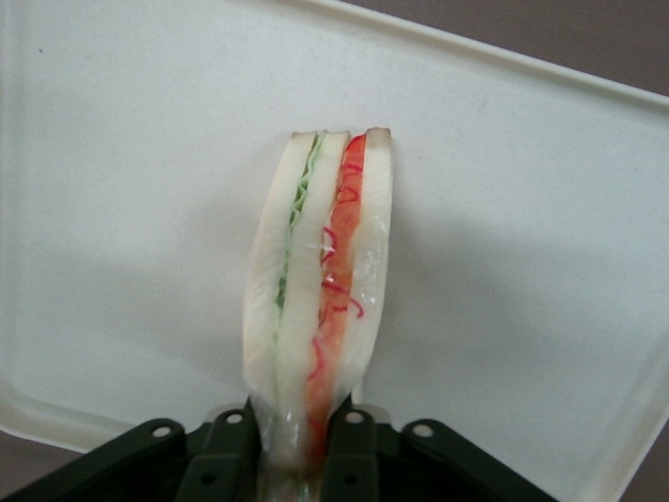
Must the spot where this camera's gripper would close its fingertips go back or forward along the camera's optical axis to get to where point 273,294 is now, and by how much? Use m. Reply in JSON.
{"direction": "back", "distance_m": 0.033}

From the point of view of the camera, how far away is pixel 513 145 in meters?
0.190

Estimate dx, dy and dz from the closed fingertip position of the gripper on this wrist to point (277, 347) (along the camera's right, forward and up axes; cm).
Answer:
(-0.6, -4.0, 2.5)

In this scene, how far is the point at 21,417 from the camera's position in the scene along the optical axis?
245mm

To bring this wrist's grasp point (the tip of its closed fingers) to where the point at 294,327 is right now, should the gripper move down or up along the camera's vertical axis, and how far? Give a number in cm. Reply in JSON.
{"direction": "up", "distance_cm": 3.0}

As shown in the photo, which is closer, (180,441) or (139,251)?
(180,441)

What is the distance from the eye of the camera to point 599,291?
0.206m

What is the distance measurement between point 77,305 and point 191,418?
0.092 meters

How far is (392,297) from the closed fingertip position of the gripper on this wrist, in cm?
7.2

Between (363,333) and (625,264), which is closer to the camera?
(363,333)

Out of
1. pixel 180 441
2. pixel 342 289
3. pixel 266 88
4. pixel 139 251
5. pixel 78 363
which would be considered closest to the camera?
pixel 180 441

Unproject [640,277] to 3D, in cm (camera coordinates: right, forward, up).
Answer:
(15.3, 20.3, -1.1)

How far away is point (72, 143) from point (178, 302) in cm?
9.5

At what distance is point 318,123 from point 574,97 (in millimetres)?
117

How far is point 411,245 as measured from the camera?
20.5cm

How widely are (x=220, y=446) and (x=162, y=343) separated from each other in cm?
14.2

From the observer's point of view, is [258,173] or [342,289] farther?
[258,173]

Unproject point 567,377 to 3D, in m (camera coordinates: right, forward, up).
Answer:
(0.126, 0.221, -0.066)

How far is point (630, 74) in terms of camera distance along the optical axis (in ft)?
0.588

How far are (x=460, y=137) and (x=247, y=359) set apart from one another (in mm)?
139

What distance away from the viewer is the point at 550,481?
9.43 inches

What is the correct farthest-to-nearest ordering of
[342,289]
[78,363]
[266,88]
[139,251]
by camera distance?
[78,363] > [139,251] > [266,88] > [342,289]

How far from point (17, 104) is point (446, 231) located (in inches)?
8.62

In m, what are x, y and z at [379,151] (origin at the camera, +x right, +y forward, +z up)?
(0.018, 0.173, 0.045)

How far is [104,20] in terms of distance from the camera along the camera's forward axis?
7.26 inches

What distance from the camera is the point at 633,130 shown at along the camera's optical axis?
18.5cm

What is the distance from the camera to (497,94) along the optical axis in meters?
0.185
